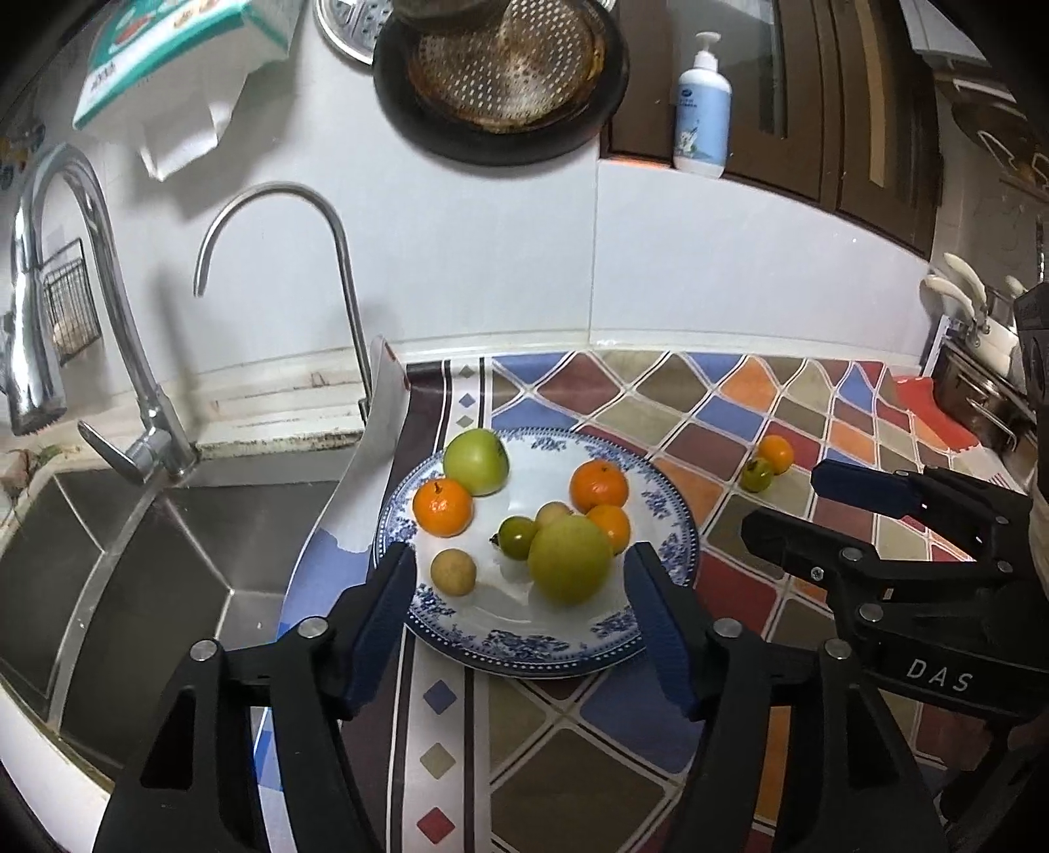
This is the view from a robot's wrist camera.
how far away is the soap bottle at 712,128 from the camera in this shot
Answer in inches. Its depth is about 11.5 in.
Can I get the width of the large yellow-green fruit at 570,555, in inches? Around 1.9 in, I'd say.
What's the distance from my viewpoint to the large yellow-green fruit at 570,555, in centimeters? Maybe 21.5 cm.
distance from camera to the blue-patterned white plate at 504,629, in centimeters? The depth is 20.9 cm.
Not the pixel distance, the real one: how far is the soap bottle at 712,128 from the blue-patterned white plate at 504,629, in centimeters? Around 49.5 cm.
